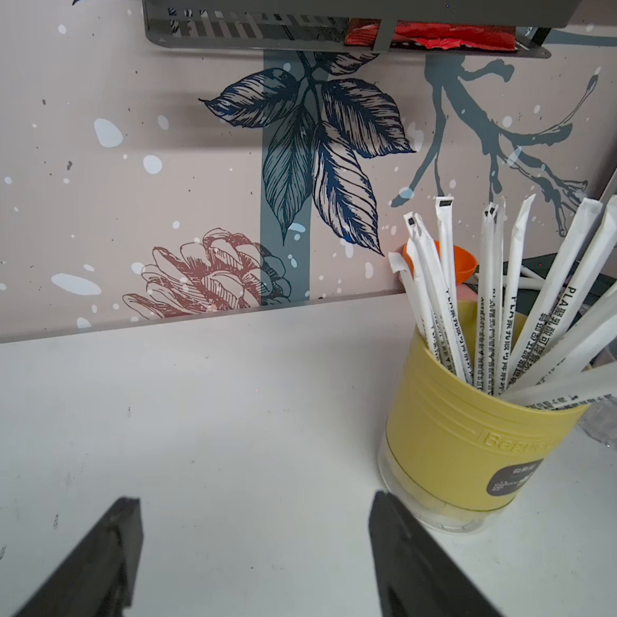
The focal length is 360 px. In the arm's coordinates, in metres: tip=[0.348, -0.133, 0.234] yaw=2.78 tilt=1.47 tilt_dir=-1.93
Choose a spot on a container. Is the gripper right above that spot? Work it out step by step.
Container: at (463, 436)
Going straight down, the gripper lands: below the picture
Offset right in the picture ≈ 0.144 m
Offset up in the picture ≈ 0.107 m
Picture right, in the arm's axes = (cos(yaw), sin(yaw)) = (cos(2.78), sin(2.78)) = (-0.935, 0.354)
Picture up, in the arm's axes = (-sin(yaw), cos(yaw)) = (-0.354, -0.935)
Move = offset right · picture right + offset up · picture up = 0.144 · (-0.935, 0.354) + 0.107 · (-0.354, -0.935) = (-0.173, -0.049) m
Goal = tip + move = (0.348, -0.133) + (-0.173, -0.049) = (0.175, -0.182) m
Distance to move = √((-0.173)² + (-0.049)²) = 0.180 m
Lined up (within 0.02 m)? 0.180 ≥ 0.02, so no
